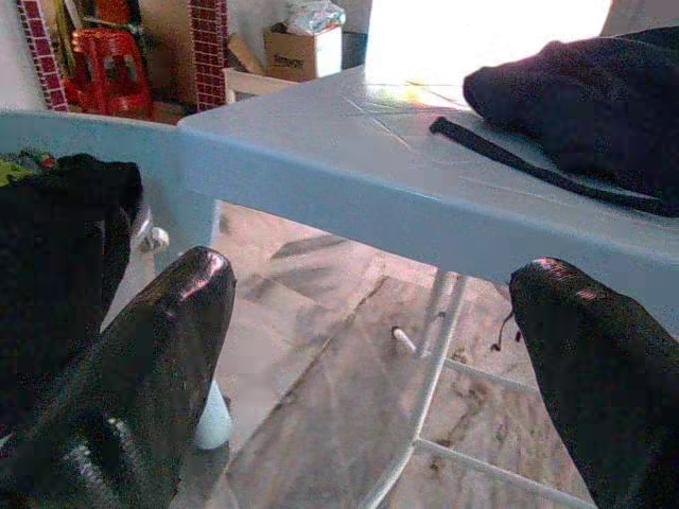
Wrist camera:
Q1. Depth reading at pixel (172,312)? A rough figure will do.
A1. Approx. 7 cm.

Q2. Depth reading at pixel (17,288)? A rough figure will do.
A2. Approx. 32 cm.

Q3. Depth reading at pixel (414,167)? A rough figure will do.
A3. Approx. 26 cm.

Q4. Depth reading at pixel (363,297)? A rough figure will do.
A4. Approx. 127 cm.

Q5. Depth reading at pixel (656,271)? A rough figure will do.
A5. Approx. 20 cm.

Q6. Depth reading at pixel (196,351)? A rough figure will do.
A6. Approx. 8 cm.

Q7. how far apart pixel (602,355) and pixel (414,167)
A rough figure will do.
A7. Approx. 20 cm.

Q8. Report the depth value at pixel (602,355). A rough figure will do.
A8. Approx. 7 cm.

